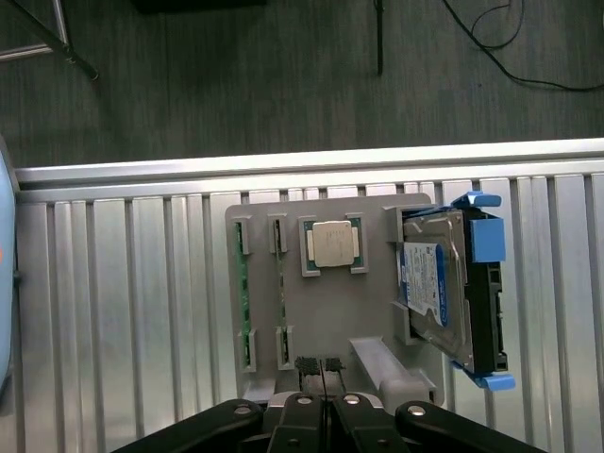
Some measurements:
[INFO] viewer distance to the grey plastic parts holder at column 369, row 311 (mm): 372
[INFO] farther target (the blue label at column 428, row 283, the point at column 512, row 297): point at column 512, row 297
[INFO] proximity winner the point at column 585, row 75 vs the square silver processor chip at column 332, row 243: square silver processor chip at column 332, row 243
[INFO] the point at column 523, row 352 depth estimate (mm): 381
